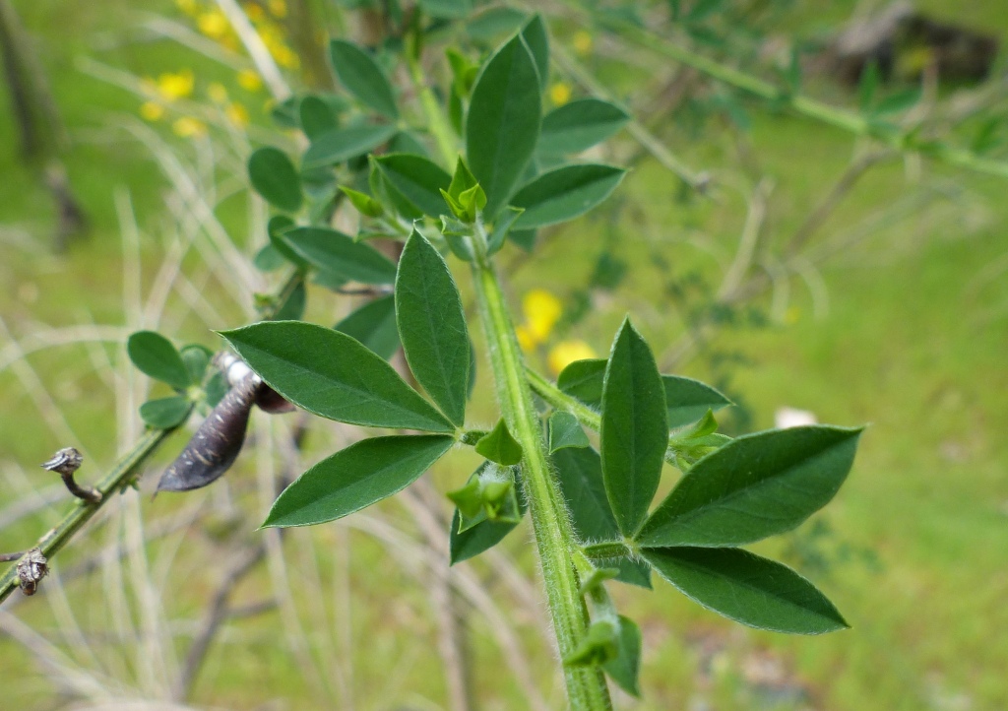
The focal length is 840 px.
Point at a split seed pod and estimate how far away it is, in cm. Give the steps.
Position in the image: (221, 428)
Endpoints: (179, 490), (257, 375)
Size in the image = sqrt((257 - 179)^2 + (490 - 375)^2) = 139 px
True size ≈ 1.4 cm
Depth = focal length * true size / size in the image = 840 * 1.4 / 139 = 8.5 cm
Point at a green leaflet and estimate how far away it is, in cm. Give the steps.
Position in the image: (334, 375)
Endpoints: (224, 331), (453, 429)
Size in the image = sqrt((453 - 224)^2 + (429 - 331)^2) = 249 px
True size ≈ 2.1 cm
Depth = focal length * true size / size in the image = 840 * 2.1 / 249 = 7.1 cm
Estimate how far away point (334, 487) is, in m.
0.073
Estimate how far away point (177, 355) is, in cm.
9.8
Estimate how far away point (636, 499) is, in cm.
6.9
